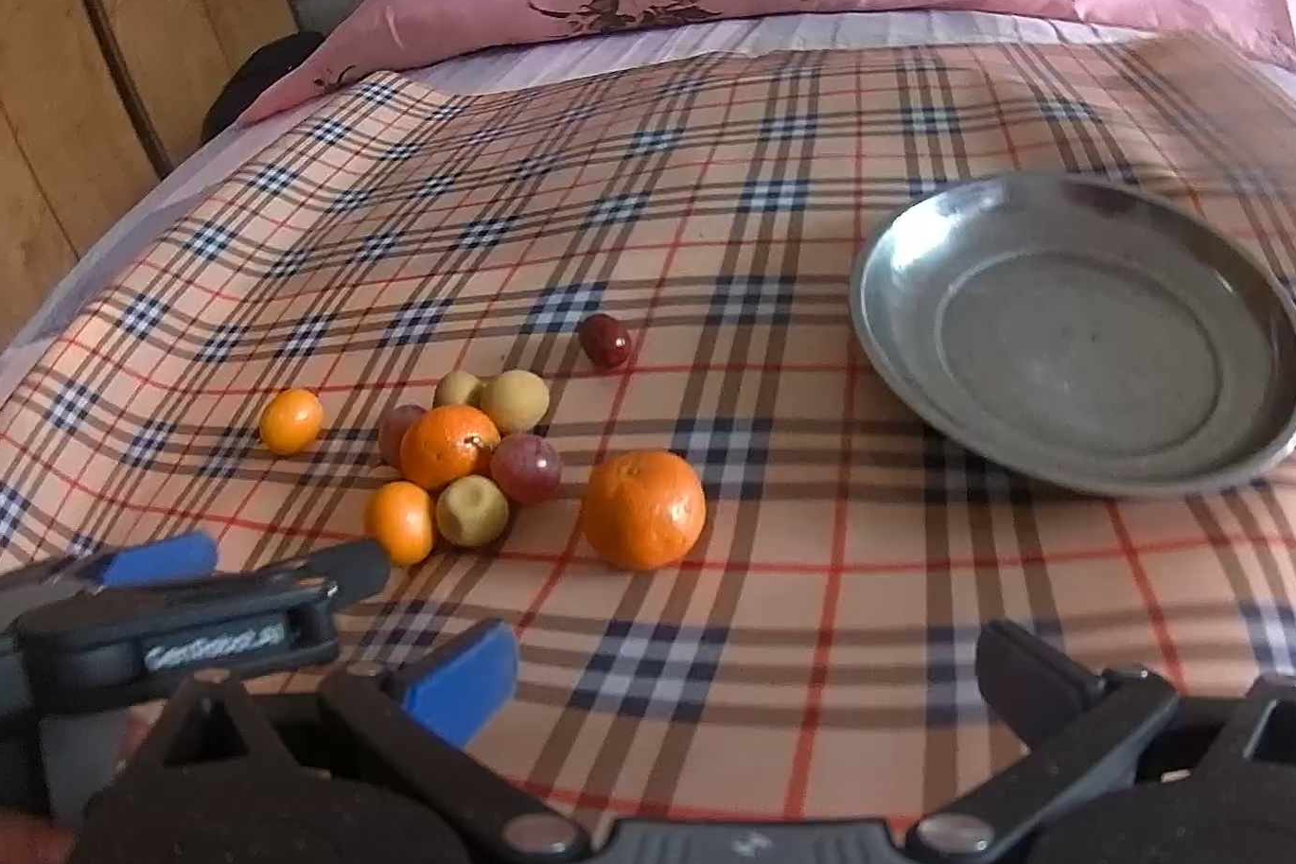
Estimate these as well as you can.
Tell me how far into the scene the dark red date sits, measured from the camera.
31.1 centimetres
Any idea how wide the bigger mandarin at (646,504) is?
4.3 centimetres
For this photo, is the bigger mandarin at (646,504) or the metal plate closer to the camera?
the bigger mandarin
